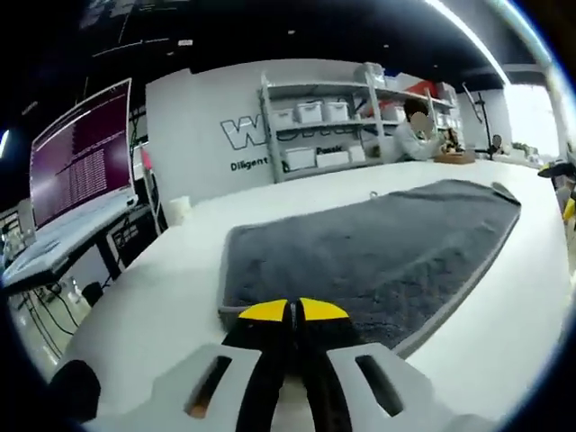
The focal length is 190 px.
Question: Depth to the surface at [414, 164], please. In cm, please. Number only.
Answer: 107

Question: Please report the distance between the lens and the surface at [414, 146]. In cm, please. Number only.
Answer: 124

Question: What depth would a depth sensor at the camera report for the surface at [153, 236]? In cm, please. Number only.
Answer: 205

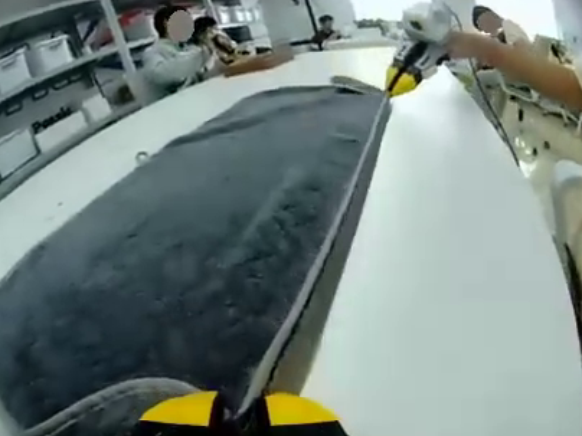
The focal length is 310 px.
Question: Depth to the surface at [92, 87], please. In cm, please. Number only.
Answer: 237

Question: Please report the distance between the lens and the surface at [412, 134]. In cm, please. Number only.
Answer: 34

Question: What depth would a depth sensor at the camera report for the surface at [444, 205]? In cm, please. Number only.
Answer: 22

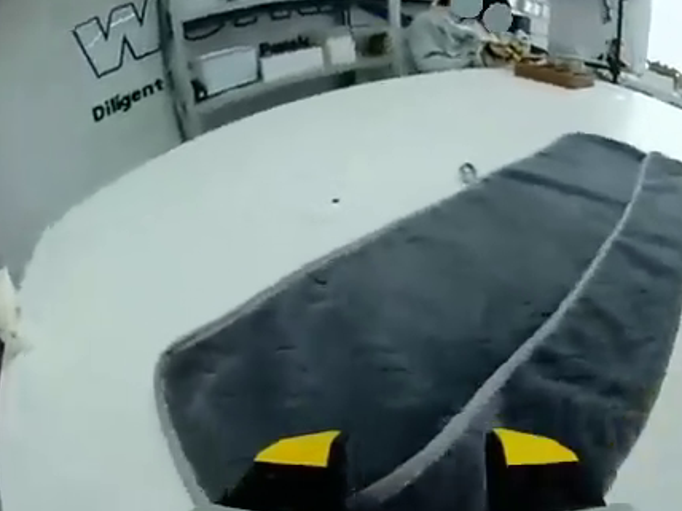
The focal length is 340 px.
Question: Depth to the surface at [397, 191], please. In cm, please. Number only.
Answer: 35

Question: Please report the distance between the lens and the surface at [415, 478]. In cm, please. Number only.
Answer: 12

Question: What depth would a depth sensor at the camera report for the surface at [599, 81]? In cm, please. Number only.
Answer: 119

